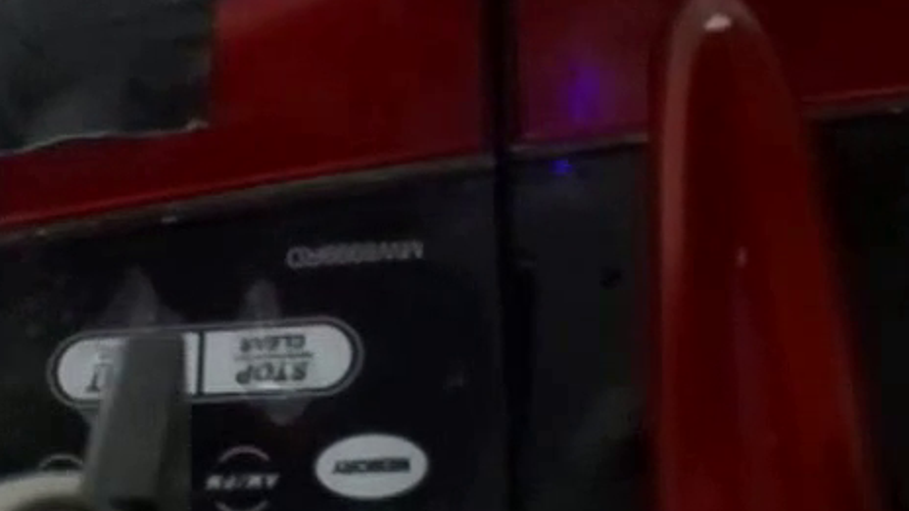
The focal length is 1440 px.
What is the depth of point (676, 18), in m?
0.207
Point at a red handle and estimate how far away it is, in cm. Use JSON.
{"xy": [759, 371], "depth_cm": 18.1}
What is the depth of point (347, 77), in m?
0.244
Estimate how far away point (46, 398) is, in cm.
24.1
